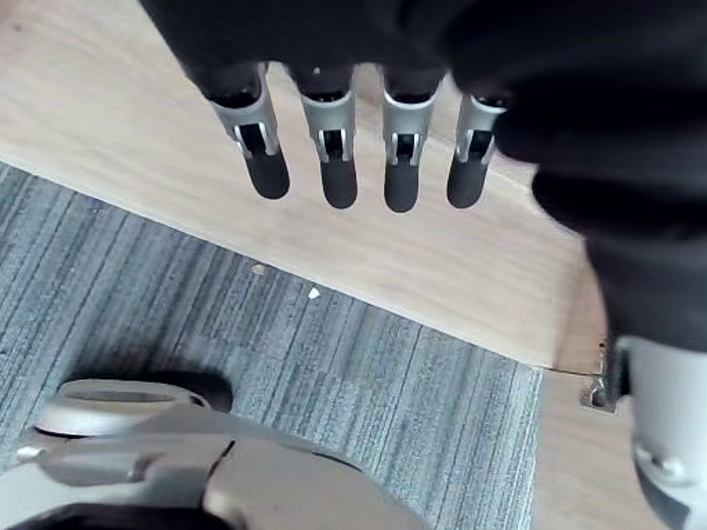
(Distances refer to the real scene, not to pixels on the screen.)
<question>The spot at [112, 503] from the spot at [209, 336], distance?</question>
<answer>18.5 inches.</answer>
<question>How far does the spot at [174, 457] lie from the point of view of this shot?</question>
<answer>5.1 inches.</answer>
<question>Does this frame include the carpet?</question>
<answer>Yes.</answer>
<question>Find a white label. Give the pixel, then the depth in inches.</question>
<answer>Not visible.</answer>
